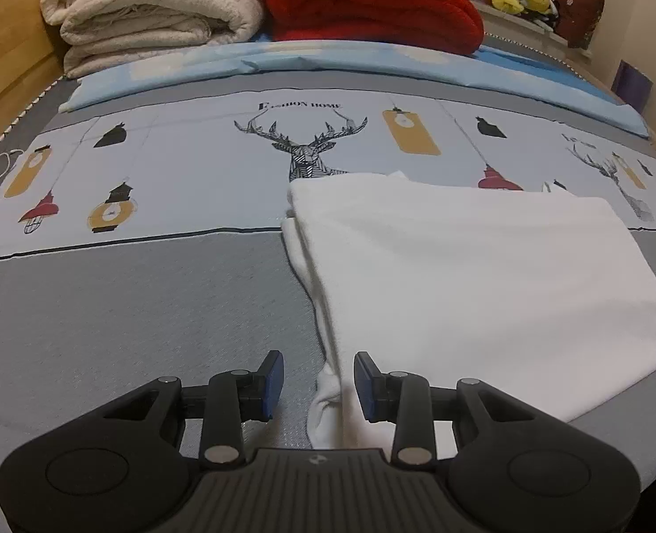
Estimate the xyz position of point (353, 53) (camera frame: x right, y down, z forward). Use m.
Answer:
(0.055, -0.447, 0.586)

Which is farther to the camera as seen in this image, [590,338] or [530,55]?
[530,55]

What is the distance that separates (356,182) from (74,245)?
12.10 inches

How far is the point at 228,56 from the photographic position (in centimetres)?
54.7

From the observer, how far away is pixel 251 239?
29.8cm

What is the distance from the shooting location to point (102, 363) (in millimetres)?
214

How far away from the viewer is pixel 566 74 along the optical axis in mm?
881

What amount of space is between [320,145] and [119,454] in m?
0.396

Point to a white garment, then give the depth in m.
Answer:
(470, 266), 0.273 m

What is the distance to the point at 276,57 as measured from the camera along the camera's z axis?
0.537 m

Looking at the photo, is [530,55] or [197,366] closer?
[197,366]

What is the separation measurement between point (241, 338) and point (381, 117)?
378mm

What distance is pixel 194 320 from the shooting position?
0.246 m

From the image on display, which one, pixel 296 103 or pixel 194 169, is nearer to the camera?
pixel 194 169

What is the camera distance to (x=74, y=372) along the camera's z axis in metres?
0.205

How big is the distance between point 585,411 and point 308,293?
0.911 feet

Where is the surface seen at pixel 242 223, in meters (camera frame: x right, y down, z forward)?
(-0.082, -0.042, 0.308)

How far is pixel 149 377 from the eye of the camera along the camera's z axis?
0.214m
